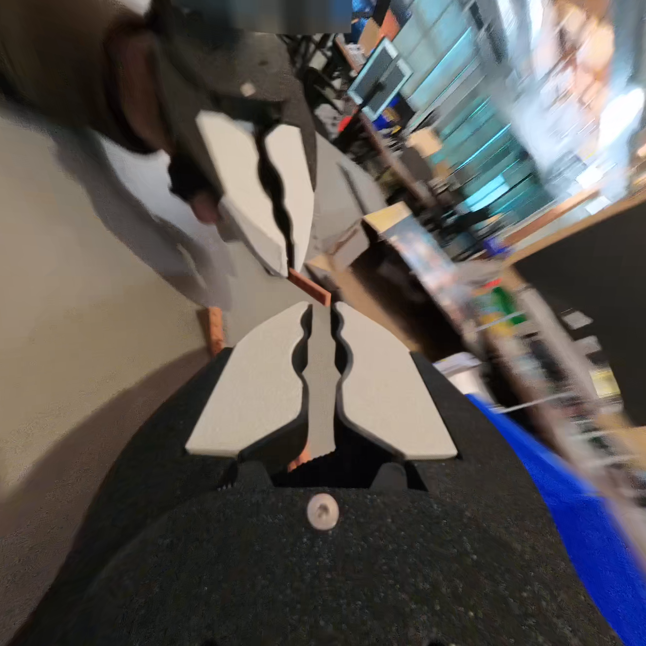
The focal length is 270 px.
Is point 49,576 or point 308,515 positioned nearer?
point 308,515

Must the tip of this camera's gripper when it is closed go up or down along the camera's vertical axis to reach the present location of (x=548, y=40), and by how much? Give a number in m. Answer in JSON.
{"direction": "up", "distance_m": 4.395}

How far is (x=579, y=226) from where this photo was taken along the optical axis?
0.445 m

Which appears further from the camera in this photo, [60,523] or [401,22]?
[401,22]

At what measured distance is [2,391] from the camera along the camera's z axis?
0.127m

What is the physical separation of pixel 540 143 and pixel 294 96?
23.013ft

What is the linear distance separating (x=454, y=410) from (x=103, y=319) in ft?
0.650

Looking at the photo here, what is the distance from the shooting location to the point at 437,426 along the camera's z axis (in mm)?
70

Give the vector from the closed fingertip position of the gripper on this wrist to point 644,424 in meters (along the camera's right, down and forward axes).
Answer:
(0.424, 0.142, 0.213)

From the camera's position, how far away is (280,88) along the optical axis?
164 mm

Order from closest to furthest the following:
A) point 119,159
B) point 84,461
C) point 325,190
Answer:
point 84,461 → point 119,159 → point 325,190

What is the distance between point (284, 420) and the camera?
2.77 inches

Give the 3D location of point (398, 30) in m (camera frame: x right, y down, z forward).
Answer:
(1.274, -4.905, 4.549)

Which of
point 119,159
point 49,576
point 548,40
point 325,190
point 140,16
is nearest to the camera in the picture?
point 49,576

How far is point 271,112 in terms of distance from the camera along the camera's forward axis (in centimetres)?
16.3

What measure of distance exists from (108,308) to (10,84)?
16.2cm

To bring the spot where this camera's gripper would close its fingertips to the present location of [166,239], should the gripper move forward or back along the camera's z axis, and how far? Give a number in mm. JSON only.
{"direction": "forward", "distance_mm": 83}

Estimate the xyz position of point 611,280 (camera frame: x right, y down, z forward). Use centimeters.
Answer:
(43.4, -6.4, 40.8)

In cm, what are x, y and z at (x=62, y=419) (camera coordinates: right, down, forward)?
(-13.0, 4.8, 13.5)

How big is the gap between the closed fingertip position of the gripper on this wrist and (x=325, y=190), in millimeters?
461

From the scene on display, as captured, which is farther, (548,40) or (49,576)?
(548,40)

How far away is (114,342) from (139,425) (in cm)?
5.4

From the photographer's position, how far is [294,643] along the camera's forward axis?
0.120ft

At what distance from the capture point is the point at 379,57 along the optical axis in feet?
5.040

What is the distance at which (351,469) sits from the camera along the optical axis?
0.208 m

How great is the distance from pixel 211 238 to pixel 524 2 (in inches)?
254.16
